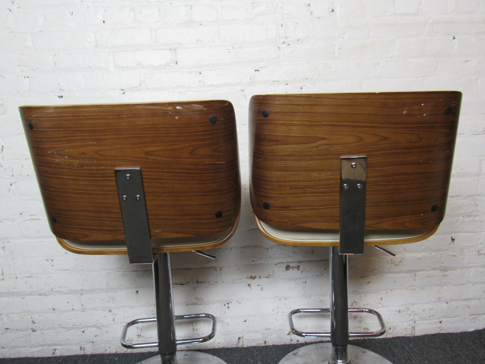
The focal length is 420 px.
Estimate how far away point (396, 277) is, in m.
1.470
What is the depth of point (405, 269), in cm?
146.8
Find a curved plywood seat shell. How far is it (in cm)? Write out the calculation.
Pixel: (164, 164)
Opposite edges: (32, 160), (240, 179)
Size in pixels = √((240 - 32)² + (179 - 160)²) = 209 px
Actual size ≈ 43.5 cm
Depth = focal length × actual size / size in pixels = 420 × 43.5 / 209 = 87.4 cm
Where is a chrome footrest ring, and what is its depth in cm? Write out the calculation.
Pixel: (328, 334)
Opposite edges: (288, 321), (385, 324)
Size in pixels = √((385 - 288)² + (324 - 321)²) = 97 px
Actual size ≈ 27.4 cm
Depth = focal length × actual size / size in pixels = 420 × 27.4 / 97 = 118.6 cm
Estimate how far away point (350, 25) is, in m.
1.294
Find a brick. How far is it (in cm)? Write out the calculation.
Pixel: (407, 68)
Opposite edges: (377, 69), (437, 67)
Size in pixels = √((437 - 377)² + (69 - 67)²) = 60 px
Actual size ≈ 19.1 cm
Depth = focal length × actual size / size in pixels = 420 × 19.1 / 60 = 133.7 cm
